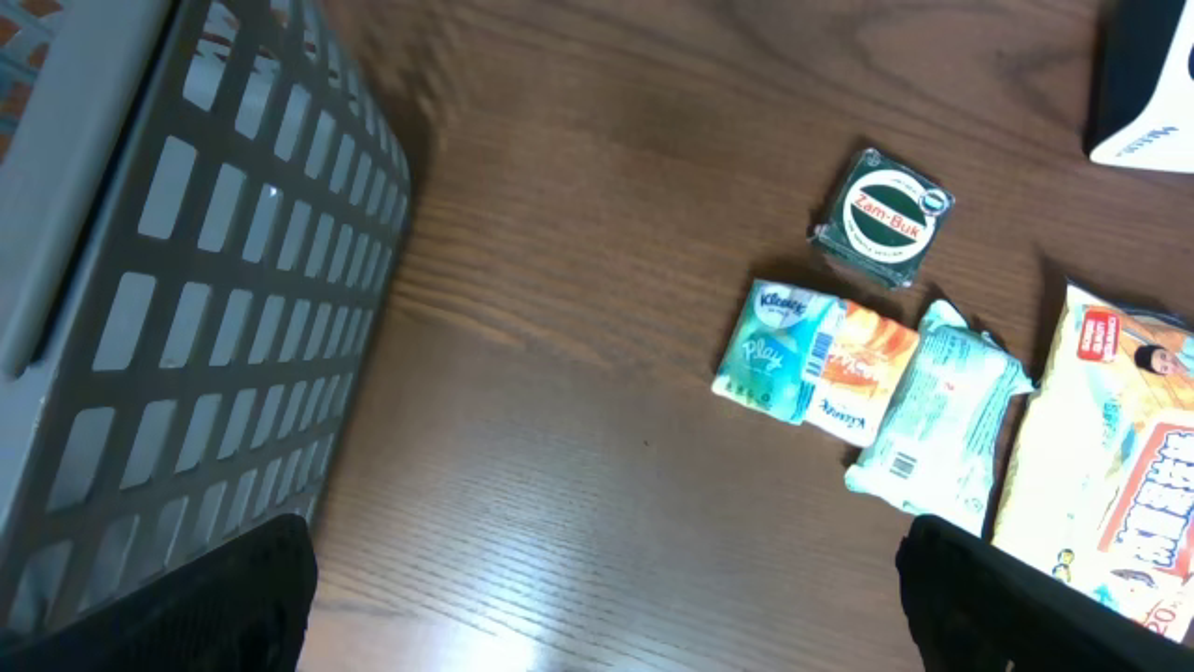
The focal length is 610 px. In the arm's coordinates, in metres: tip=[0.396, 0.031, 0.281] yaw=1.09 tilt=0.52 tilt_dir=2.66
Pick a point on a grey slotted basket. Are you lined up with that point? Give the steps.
Grey slotted basket: pixel (196, 271)
Going straight down, the gripper lands at: (599, 421)
Offset right in the picture ≈ -0.121 m
Offset up in the picture ≈ 0.059 m
Picture right, in the arm's axes = (cos(yaw), sin(yaw)) = (cos(1.09), sin(1.09)) = (0.462, 0.887)
Picture up, in the arm's axes = (-sin(yaw), cos(yaw)) = (-0.887, 0.462)
Move = offset right × picture right + offset up × picture up = -0.121 × (0.462, 0.887) + 0.059 × (-0.887, 0.462) = (-0.108, -0.080) m
Goal = tip + move = (0.396, 0.031) + (-0.108, -0.080) = (0.288, -0.049) m
Length of the move = √((-0.108)² + (-0.080)²) = 0.134 m
Lined up (within 0.02 m)? 0.134 ≥ 0.02, so no
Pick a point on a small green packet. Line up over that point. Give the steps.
Small green packet: pixel (888, 211)
Going straight down, the gripper lands at: (599, 421)
Offset right in the picture ≈ 0.171 m
Offset up in the picture ≈ 0.128 m
Picture right, in the arm's axes = (cos(yaw), sin(yaw)) = (cos(1.09), sin(1.09)) = (0.462, 0.887)
Picture up, in the arm's axes = (-sin(yaw), cos(yaw)) = (-0.887, 0.462)
Move = offset right × picture right + offset up × picture up = 0.171 × (0.462, 0.887) + 0.128 × (-0.887, 0.462) = (-0.035, 0.211) m
Goal = tip + move = (0.396, 0.031) + (-0.035, 0.211) = (0.361, 0.242) m
Length of the move = √((-0.035)² + 0.211²) = 0.214 m
Lined up before moving (within 0.02 m)? 0.214 ≥ 0.02, so no
